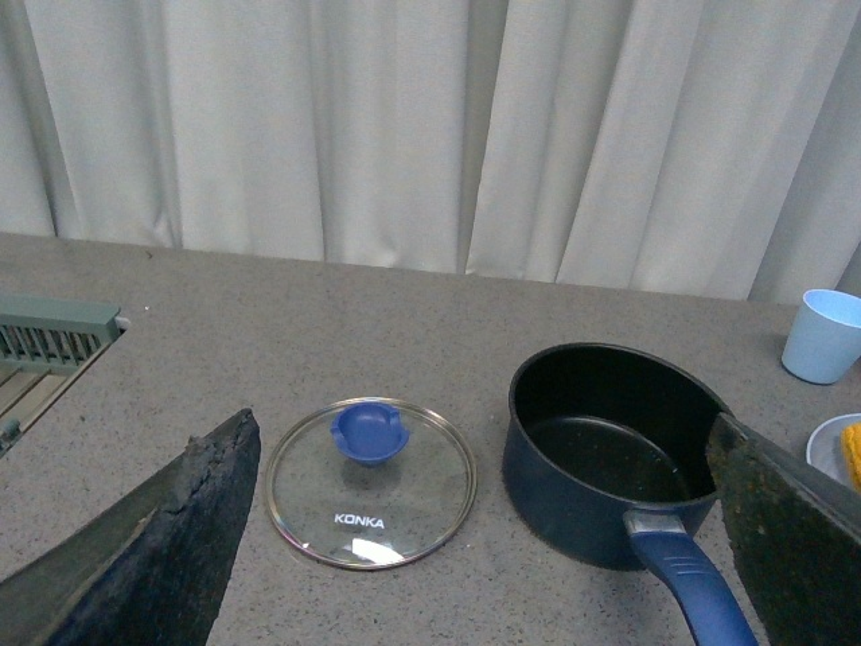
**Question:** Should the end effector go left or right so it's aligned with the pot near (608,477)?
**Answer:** right

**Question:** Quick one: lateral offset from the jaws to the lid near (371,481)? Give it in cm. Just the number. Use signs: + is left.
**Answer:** +5.6

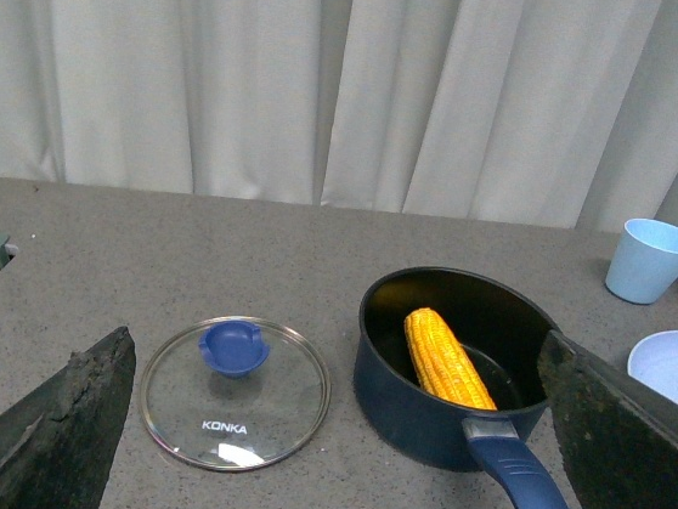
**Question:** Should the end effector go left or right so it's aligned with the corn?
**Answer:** right

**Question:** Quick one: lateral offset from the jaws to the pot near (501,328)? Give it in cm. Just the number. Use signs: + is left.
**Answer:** -19.1

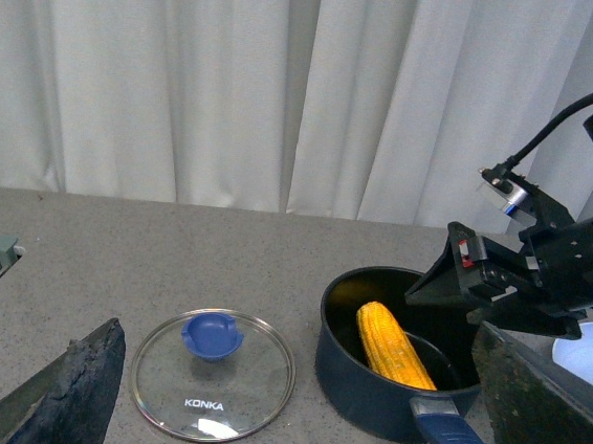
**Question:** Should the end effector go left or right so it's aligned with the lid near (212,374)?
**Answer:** left

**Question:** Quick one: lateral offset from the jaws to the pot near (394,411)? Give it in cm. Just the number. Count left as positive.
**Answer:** -10.6

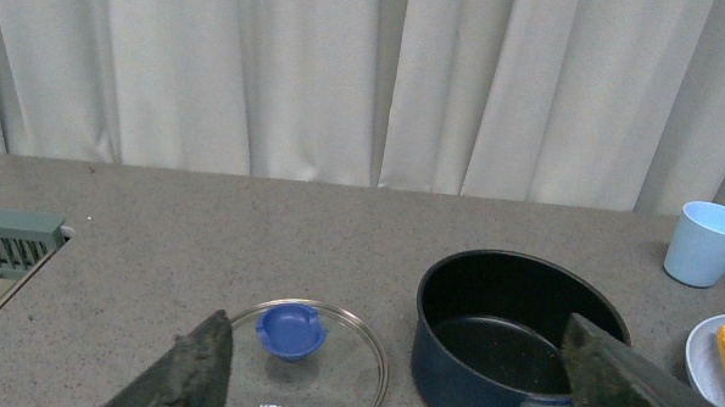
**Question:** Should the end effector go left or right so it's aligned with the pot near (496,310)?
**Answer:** right

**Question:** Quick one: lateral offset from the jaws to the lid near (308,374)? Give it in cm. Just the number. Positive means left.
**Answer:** +4.5

